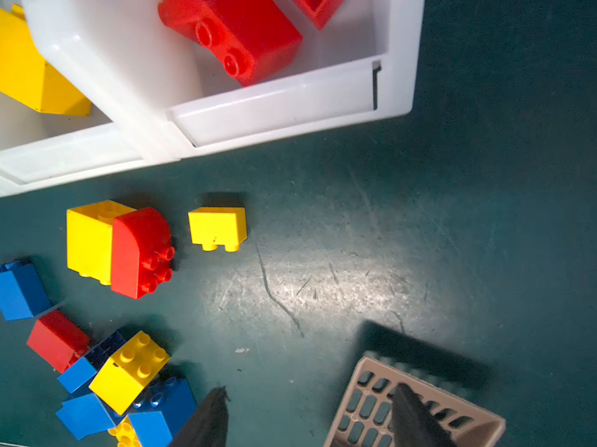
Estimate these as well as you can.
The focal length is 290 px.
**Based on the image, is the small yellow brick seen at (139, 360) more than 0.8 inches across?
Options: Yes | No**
Yes

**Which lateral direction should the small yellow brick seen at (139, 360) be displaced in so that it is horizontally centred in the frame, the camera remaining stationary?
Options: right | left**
right

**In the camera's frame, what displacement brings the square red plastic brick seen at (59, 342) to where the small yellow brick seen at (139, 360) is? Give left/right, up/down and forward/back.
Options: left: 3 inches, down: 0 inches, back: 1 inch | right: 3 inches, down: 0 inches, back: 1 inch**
right: 3 inches, down: 0 inches, back: 1 inch

